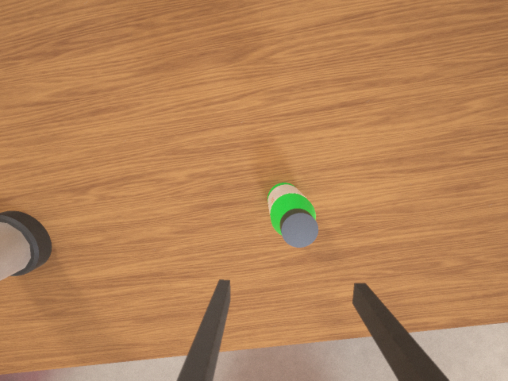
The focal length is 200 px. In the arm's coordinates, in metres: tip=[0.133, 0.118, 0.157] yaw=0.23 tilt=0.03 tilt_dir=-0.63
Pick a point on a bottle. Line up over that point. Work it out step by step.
Bottle: at (292, 215)
Going straight down, the gripper lands at: (274, 219)
Error right in the image ≈ 0.012 m
Error up in the image ≈ 0.012 m
Image right, in the arm's axes = (cos(yaw), sin(yaw)) = (cos(0.23), sin(0.23)) = (0.974, 0.228)
Image up, in the arm's axes = (-sin(yaw), cos(yaw)) = (-0.228, 0.974)
Move = error right * image right + error up * image up = 0.012 * (0.974, 0.228) + 0.012 * (-0.228, 0.974) = (0.009, 0.014) m
New position = tip + move = (0.133, 0.118) + (0.009, 0.014) = (0.142, 0.132) m
Length of the move = sqrt(0.009^2 + 0.014^2) = 0.017 m
Lined up before moving (within 0.02 m)? 0.017 < 0.02, so yes
